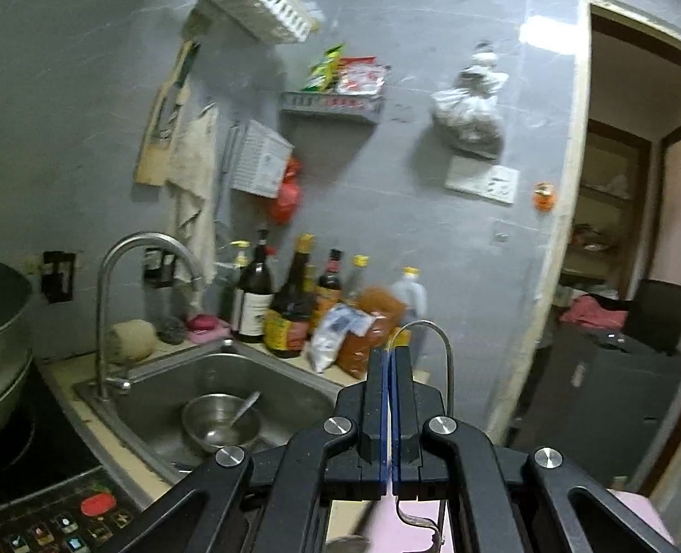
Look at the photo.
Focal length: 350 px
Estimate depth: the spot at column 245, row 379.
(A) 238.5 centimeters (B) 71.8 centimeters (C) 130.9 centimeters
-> B
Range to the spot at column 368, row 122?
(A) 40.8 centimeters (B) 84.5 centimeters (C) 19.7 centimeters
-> B
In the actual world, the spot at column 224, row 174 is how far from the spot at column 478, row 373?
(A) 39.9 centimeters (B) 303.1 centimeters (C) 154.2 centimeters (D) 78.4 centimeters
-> D
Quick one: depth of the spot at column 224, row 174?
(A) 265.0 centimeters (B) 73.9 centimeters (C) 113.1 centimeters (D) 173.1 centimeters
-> B
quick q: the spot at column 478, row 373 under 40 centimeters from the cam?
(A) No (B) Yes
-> A
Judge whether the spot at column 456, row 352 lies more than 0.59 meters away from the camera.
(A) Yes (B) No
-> A
